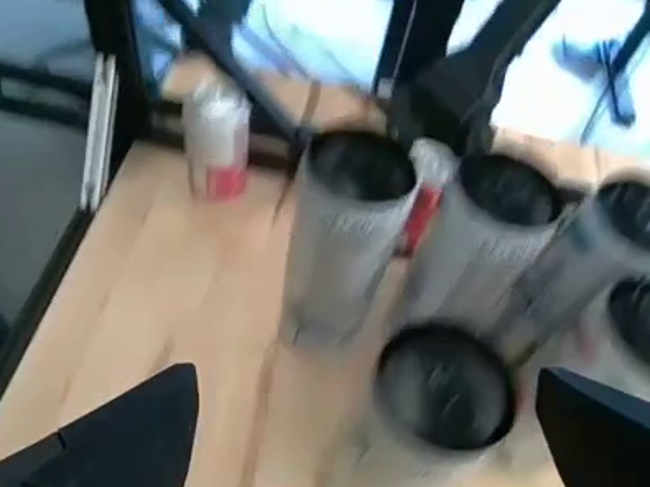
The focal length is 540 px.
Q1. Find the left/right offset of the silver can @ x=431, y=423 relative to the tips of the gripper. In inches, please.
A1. right 1.2in

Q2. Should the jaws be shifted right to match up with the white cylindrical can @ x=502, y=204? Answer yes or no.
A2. yes

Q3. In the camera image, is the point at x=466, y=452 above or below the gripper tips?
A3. below

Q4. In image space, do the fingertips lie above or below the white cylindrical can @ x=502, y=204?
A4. below

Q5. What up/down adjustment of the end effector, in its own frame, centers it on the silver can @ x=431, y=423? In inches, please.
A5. down 2.7in

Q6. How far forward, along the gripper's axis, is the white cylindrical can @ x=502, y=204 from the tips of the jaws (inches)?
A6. 5.8in

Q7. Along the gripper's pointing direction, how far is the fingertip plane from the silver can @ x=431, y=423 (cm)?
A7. 8.8cm

